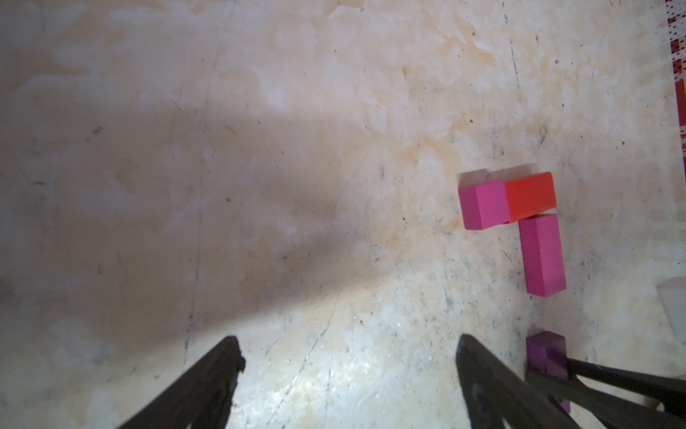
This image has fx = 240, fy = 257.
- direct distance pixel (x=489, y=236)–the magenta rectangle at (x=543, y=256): 4.9cm.
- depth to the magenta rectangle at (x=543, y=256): 19.4cm.
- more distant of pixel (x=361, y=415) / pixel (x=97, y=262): Pixel (x=361, y=415).
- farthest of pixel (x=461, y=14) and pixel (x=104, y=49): Pixel (x=461, y=14).
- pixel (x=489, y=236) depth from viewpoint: 19.1cm.
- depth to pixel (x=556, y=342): 19.6cm.
